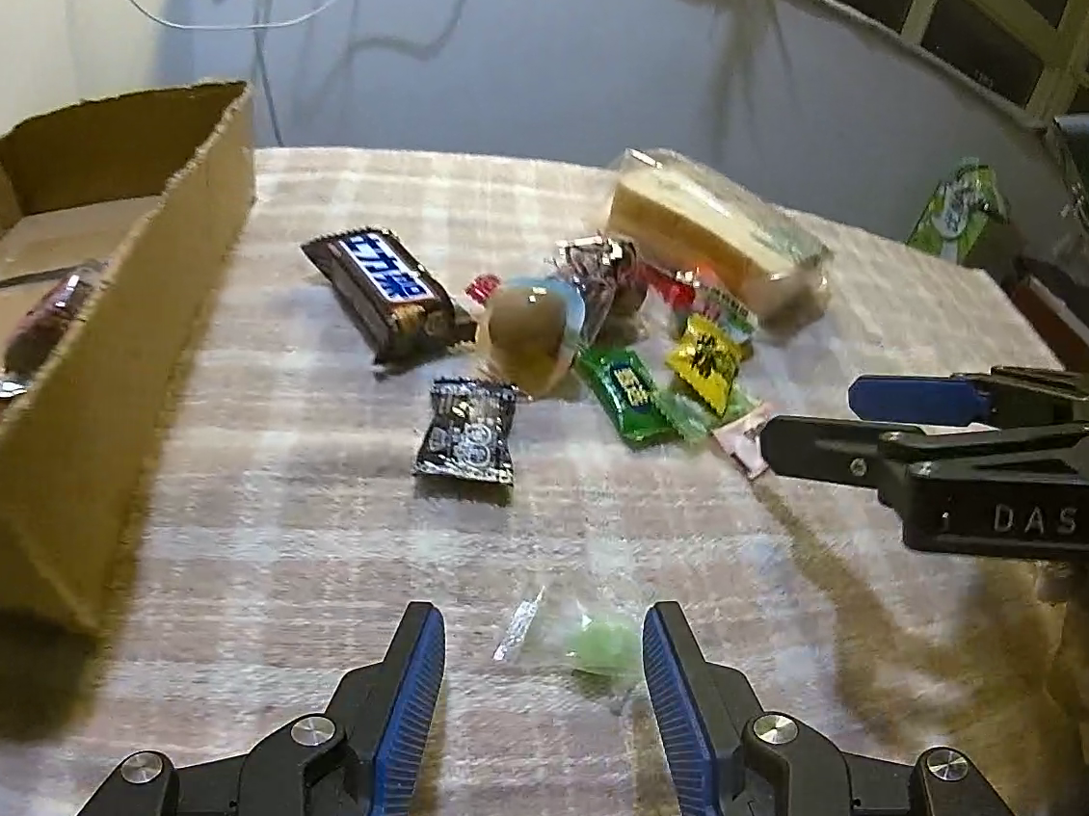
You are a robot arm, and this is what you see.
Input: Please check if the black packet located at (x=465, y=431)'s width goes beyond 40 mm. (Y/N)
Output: N.
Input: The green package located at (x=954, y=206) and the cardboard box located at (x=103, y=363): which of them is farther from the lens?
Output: The green package.
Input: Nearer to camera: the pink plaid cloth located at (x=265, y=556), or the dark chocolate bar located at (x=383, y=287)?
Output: The pink plaid cloth.
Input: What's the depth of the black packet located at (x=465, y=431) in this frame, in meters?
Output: Around 0.172 m.
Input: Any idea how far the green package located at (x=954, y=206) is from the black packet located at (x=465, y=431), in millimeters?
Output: Around 966 mm.
